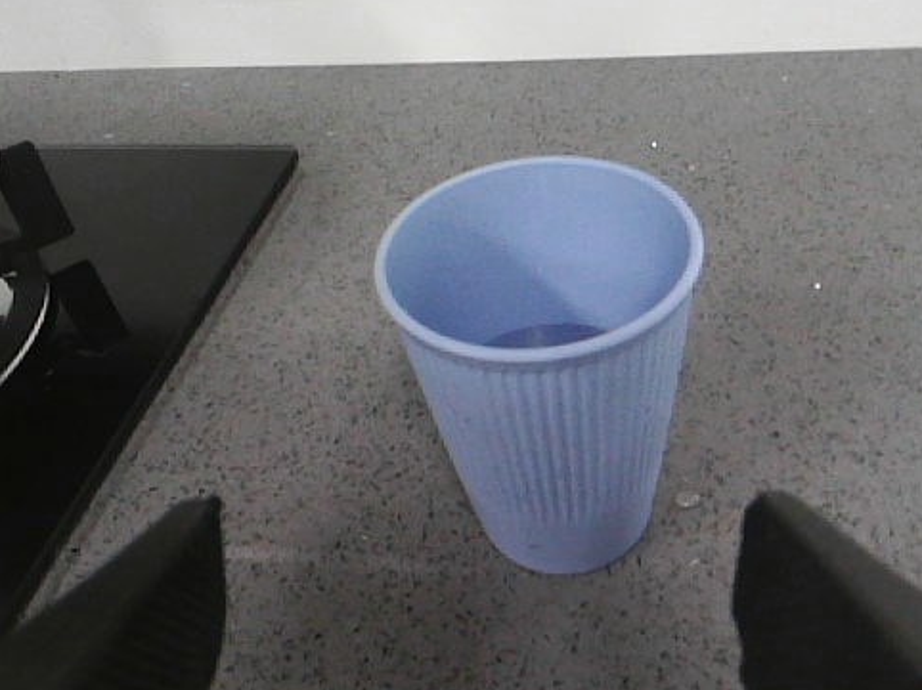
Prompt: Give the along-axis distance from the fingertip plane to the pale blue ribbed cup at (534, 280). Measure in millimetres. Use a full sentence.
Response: The fingertips would draw level with the pale blue ribbed cup at (534, 280) after a forward move of 170 millimetres.

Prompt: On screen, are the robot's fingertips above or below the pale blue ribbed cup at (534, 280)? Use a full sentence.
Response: In the picture, the robot's fingertips are below the pale blue ribbed cup at (534, 280).

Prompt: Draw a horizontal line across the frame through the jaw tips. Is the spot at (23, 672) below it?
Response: Yes.

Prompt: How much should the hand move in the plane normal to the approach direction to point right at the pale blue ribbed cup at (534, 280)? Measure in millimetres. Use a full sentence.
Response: In the tool frame, pointing the fingers straight at the pale blue ribbed cup at (534, 280) calls for a shift of 14 millimetres right and 20 millimetres down.

